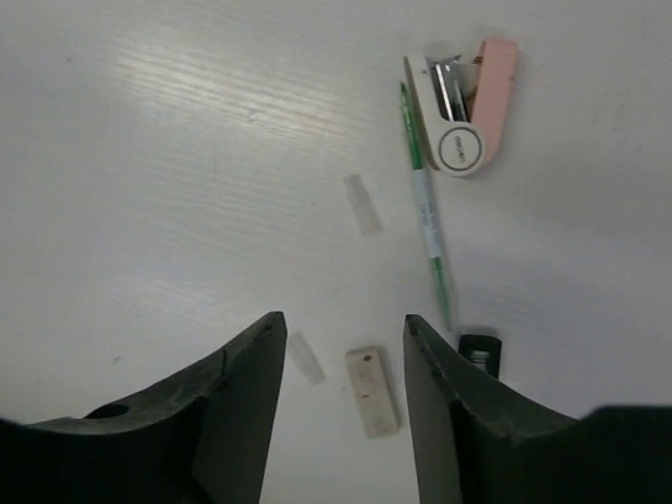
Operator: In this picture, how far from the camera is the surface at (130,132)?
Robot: Around 28.0cm
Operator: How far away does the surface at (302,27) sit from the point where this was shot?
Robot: Around 25.5cm
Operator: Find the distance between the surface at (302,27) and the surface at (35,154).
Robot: Around 17.3cm
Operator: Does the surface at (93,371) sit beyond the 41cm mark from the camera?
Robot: No
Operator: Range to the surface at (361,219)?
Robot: Around 27.0cm
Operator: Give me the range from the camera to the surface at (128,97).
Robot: Around 27.6cm
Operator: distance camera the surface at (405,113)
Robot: Around 25.3cm
